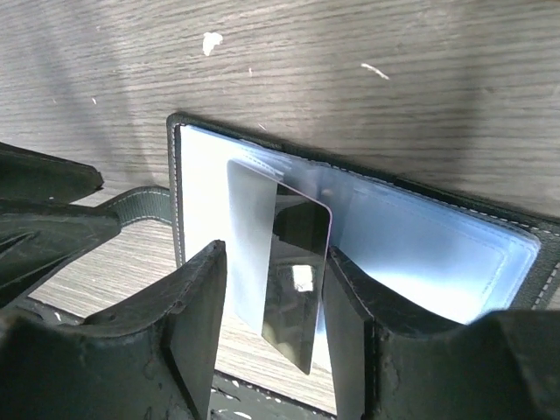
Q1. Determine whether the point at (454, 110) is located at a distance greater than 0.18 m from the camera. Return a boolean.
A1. false

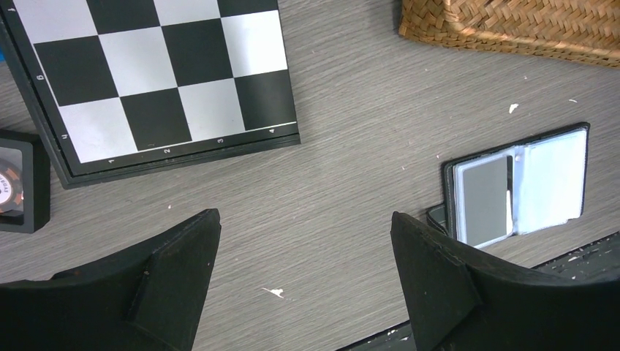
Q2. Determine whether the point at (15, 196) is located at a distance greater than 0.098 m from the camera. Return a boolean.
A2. true

